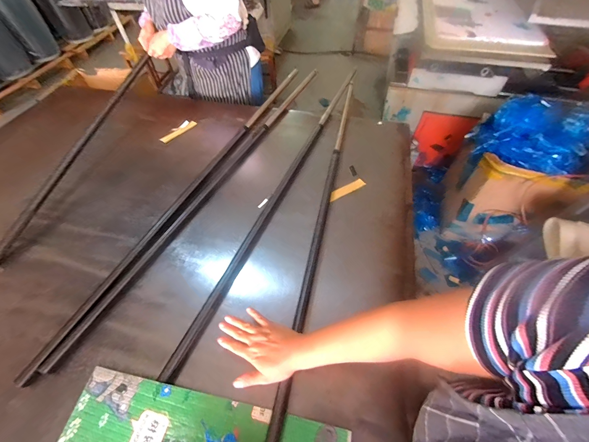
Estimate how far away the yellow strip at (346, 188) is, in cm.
75.0
